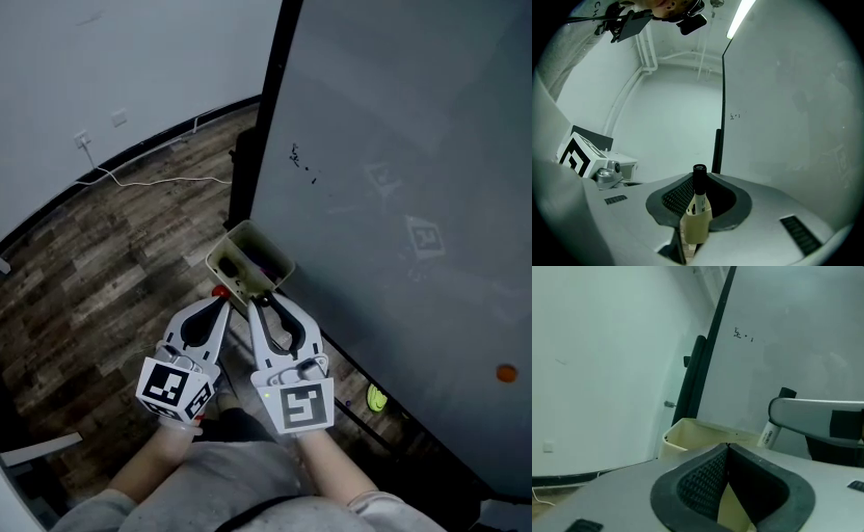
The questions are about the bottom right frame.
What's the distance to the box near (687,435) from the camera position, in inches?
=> Depth: 7.5 in.
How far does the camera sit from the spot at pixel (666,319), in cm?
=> It's 175.3 cm away.
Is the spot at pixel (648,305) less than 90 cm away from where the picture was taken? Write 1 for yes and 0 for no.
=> 0
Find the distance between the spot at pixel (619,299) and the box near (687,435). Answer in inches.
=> It comes to 62.5 in.
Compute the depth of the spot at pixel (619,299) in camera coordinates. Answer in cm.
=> Maybe 109.2 cm.
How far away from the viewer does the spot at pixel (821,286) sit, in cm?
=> That's 19.8 cm.
